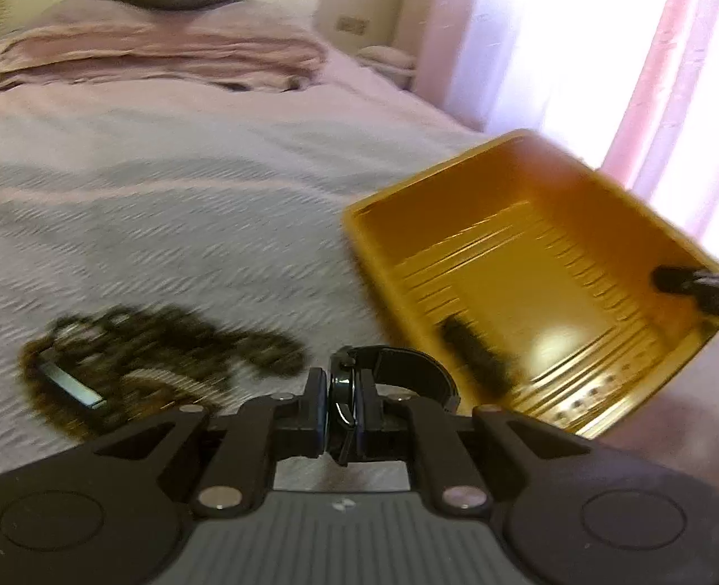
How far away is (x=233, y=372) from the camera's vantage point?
0.781ft

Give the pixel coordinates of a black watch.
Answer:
(393,373)

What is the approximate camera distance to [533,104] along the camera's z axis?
1344 millimetres

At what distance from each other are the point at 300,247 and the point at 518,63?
4.819 feet

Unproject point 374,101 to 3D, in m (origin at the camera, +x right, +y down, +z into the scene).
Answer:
(0.036, -0.444, 0.903)

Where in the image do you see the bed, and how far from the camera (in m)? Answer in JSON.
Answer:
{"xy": [131, 213], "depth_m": 0.319}

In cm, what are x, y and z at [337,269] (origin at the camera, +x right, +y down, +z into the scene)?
(-1.8, -1.8, 33.2)

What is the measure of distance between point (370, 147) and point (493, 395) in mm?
438

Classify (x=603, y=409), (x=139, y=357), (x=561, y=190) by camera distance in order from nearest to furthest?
(x=139, y=357) → (x=603, y=409) → (x=561, y=190)

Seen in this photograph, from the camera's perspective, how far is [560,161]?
0.34 meters

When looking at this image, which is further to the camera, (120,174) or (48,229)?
(120,174)

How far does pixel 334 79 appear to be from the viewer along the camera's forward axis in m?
0.99

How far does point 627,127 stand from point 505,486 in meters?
1.31

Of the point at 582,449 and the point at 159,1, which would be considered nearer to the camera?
the point at 582,449

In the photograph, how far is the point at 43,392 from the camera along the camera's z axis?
6.81 inches

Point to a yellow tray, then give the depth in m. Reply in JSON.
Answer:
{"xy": [522, 281], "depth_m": 0.333}

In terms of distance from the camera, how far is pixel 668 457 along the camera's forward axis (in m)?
0.22

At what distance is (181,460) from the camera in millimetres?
72

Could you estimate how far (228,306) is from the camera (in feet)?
0.91

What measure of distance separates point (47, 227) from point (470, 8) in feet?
6.01
